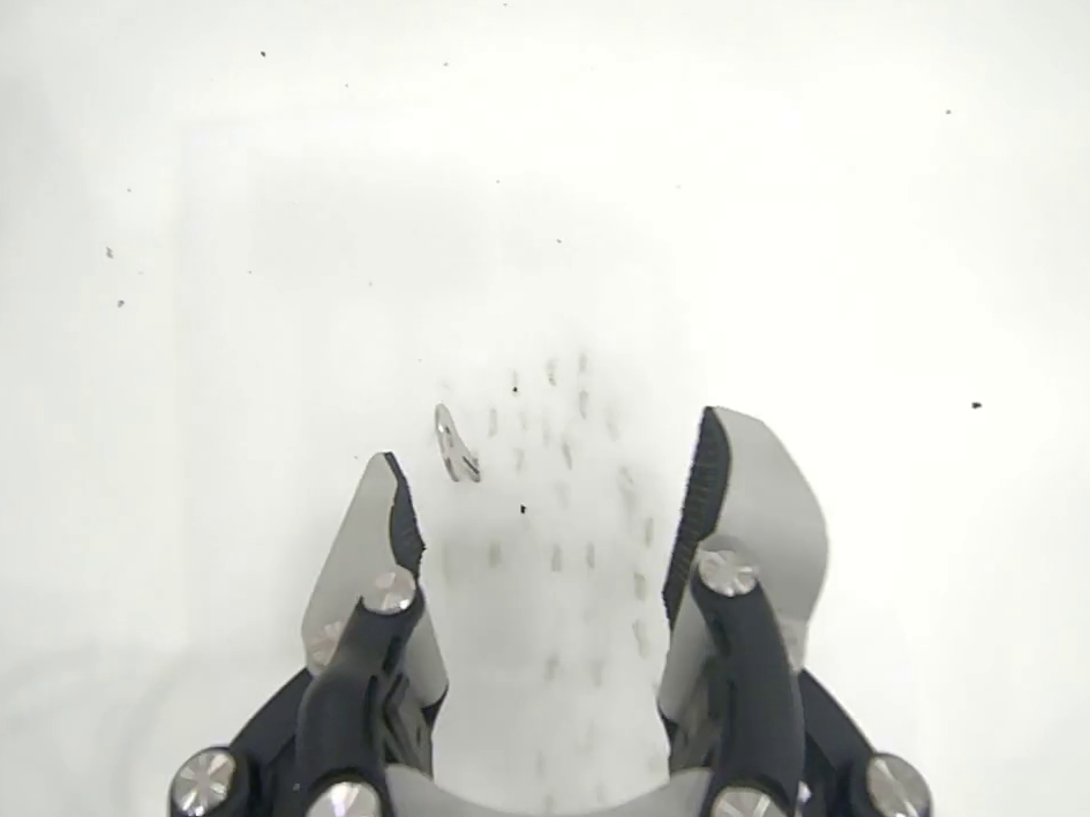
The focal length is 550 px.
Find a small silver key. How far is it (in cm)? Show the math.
Location: (453, 444)
Endpoints: (434, 416), (472, 481)
Size in pixels = √((472 − 434)² + (481 − 416)²) = 75 px
True size ≈ 2.2 cm
Distance from the camera = focal length × true size ÷ size in pixels = 550 × 2.2 ÷ 75 = 16.1 cm
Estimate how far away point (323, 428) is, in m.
0.158
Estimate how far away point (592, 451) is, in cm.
15.9
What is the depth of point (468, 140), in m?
0.176
